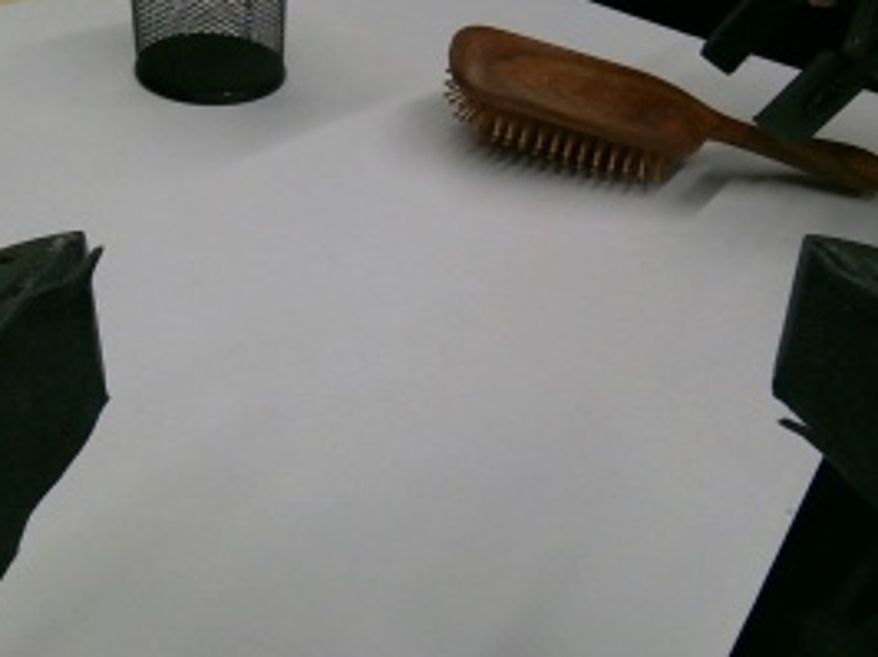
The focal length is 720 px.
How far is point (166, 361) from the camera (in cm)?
23.5
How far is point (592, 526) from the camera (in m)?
0.205
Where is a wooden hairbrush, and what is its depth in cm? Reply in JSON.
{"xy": [569, 107], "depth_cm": 33.0}
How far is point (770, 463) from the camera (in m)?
0.231
